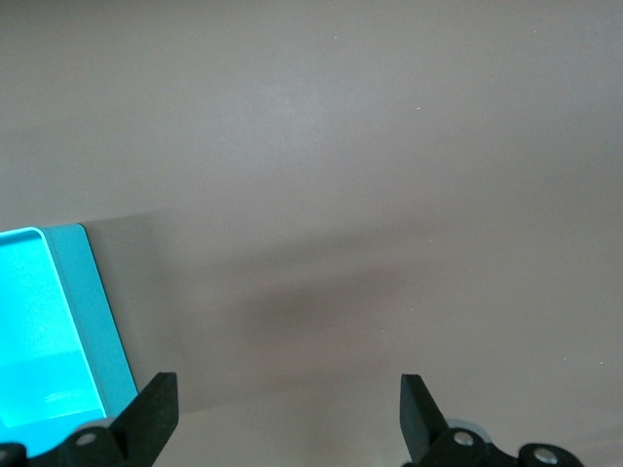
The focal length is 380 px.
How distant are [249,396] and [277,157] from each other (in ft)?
1.270

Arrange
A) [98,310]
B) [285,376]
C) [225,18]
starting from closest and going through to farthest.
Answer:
[225,18]
[98,310]
[285,376]

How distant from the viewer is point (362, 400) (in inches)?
24.63

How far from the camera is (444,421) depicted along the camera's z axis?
0.116 m

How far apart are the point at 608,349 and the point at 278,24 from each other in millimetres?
724

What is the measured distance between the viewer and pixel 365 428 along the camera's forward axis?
638 mm

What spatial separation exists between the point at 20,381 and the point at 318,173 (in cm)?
57.2

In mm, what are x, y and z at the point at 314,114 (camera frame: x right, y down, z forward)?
(1, -171, 523)

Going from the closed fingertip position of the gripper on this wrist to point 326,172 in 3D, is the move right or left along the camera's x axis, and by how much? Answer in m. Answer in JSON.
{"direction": "right", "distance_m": 0.028}

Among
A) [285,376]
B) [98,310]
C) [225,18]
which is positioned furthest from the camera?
[285,376]

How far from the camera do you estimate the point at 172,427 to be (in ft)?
0.472

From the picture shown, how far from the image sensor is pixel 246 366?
604mm

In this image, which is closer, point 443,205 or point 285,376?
point 443,205

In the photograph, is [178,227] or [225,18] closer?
[225,18]

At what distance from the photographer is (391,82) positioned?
0.517 meters

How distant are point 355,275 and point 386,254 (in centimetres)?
5.7

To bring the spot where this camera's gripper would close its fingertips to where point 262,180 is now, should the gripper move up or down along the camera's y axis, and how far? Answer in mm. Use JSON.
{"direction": "up", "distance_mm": 144}

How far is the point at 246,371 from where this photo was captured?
606mm

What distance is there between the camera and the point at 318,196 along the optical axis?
0.549 metres

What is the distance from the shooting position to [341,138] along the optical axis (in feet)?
1.744

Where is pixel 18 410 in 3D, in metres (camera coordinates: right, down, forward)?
(-0.477, 0.277, 0.603)

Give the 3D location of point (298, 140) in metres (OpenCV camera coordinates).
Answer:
(-0.023, -0.137, 0.530)

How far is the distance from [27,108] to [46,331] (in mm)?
328

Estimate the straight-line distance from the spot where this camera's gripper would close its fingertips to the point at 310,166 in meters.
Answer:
0.409

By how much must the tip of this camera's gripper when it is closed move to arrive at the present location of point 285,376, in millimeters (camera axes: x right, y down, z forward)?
(-36, 162, 446)

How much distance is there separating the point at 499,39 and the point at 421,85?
122 millimetres
